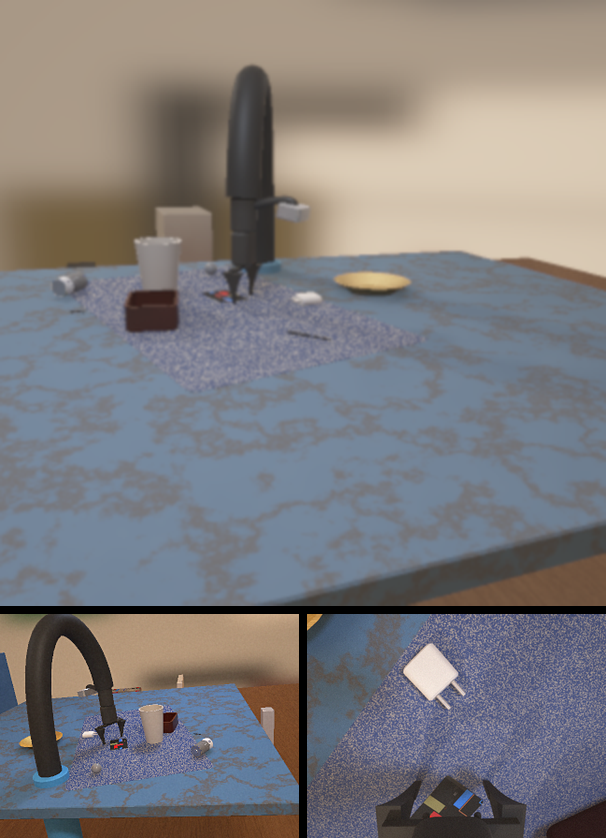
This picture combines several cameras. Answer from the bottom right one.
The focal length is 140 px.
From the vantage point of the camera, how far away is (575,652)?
0.138 metres

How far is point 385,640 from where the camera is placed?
0.427 ft

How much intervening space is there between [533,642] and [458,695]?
0.285 ft

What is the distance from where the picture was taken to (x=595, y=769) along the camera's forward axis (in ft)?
0.528

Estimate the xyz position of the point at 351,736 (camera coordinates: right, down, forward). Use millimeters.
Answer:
(-107, 11, 144)

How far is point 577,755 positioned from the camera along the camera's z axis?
15.7cm

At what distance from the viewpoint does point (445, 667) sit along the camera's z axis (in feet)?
0.402

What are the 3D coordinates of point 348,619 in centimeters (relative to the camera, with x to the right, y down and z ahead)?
(-9.6, -9.5, 12.6)

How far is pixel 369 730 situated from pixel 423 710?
0.194 ft

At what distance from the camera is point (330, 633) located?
0.127 m

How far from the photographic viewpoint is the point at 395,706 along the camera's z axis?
0.140 meters

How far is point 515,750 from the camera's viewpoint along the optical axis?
153 mm

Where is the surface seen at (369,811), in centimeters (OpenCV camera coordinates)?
(-9.8, 9.7, 16.0)

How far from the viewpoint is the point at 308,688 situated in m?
0.135
